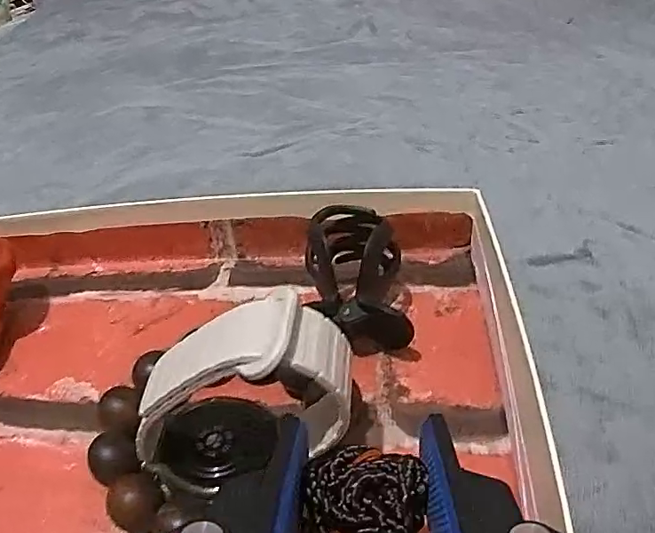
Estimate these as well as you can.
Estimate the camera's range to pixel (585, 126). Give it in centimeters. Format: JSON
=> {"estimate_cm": 36.9}
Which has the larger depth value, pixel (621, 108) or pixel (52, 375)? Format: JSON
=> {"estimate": "pixel (621, 108)"}
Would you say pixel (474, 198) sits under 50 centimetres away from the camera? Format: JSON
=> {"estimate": true}
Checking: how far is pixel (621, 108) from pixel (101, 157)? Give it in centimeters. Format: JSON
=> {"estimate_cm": 41.3}
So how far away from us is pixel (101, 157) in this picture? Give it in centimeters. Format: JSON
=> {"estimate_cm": 38.5}
